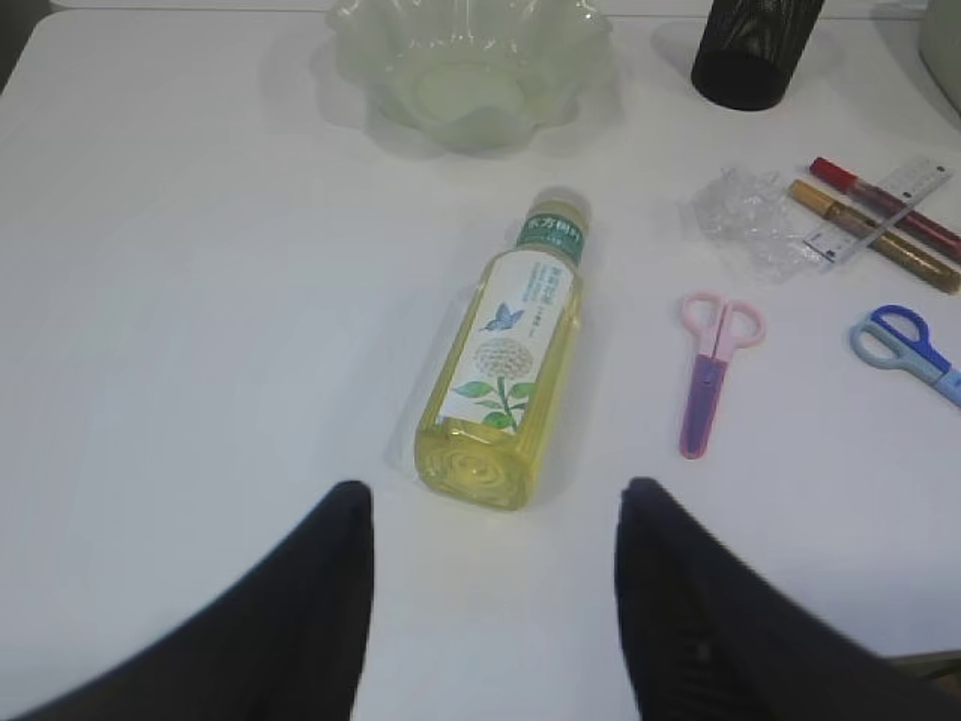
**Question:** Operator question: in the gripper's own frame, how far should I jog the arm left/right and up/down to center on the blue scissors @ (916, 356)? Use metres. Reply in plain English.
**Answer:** To line the gripper up with the blue scissors @ (916, 356) in its own frame, it should move 0.258 m to the right and 0.100 m down.

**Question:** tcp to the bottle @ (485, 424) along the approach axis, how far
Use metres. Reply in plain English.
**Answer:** Roughly 0.196 m.

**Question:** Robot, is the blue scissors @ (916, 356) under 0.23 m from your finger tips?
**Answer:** No.

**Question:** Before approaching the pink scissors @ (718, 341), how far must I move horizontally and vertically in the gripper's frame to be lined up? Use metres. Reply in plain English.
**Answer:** The gripper should go 0.140 m to the right and 0.092 m down.

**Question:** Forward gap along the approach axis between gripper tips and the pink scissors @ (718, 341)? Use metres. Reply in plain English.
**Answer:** 0.319 m along the approach axis.

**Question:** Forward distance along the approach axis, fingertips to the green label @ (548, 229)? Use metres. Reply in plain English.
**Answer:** 0.327 m forward.

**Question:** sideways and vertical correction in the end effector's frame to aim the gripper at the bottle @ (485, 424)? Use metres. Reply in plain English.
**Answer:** Aligning the claw with the bottle @ (485, 424) in the end effector's frame takes 0.002 m to the left and 0.084 m down.

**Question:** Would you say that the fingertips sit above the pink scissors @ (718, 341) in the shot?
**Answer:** No.

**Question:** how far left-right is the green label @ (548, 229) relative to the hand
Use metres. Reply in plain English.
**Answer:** Roughly 0.035 m to the right.

